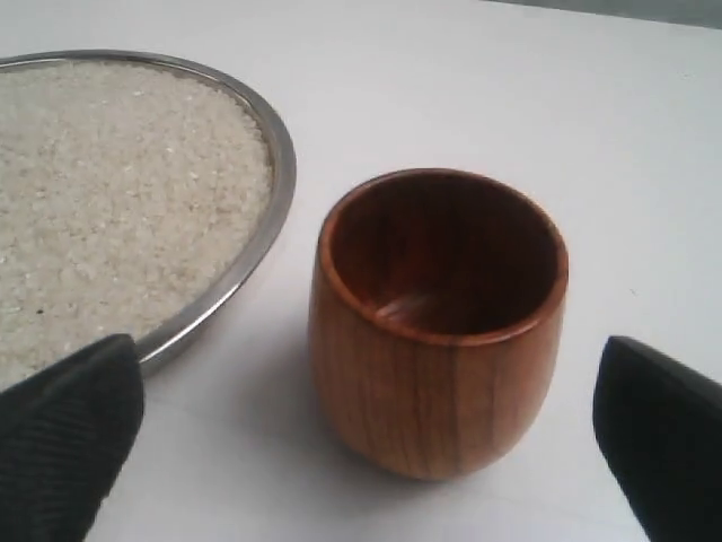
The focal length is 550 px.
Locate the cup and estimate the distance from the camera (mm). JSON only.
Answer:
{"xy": [434, 339], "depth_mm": 126}

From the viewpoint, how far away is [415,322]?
0.635 feet

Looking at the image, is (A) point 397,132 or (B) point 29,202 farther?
(A) point 397,132

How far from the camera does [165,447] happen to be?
18.8 centimetres

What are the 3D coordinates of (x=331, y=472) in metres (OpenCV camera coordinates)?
(-0.009, 0.073, 0.183)

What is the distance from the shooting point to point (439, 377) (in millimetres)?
132

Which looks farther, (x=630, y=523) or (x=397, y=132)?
(x=397, y=132)

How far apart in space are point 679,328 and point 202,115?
23.4 centimetres

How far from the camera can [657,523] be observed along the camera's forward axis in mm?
84

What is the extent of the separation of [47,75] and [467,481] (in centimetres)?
28.8

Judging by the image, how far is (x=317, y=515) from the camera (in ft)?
0.570

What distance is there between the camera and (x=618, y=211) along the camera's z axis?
0.923 feet

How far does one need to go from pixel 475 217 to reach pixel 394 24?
31.0cm

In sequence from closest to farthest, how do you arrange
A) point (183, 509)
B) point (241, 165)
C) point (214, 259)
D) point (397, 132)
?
point (183, 509) → point (214, 259) → point (241, 165) → point (397, 132)

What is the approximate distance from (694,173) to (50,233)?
12.43 inches

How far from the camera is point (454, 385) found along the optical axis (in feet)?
0.436

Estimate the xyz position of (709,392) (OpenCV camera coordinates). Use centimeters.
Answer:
(4.9, 2.0, 7.9)

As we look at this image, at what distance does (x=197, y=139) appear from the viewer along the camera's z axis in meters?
0.262
